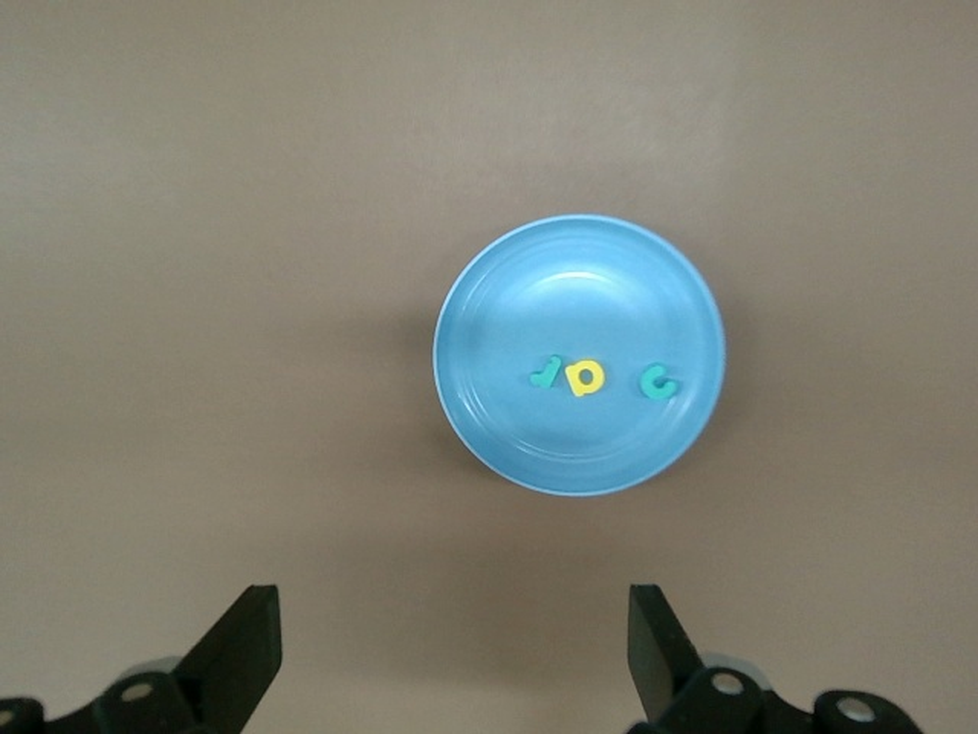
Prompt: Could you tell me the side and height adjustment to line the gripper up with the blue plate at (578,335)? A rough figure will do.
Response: 7 centimeters right; 7 centimeters up

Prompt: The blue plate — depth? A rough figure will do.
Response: approx. 42 centimeters

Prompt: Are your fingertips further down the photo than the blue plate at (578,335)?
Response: yes

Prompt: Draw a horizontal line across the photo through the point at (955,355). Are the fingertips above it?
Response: no

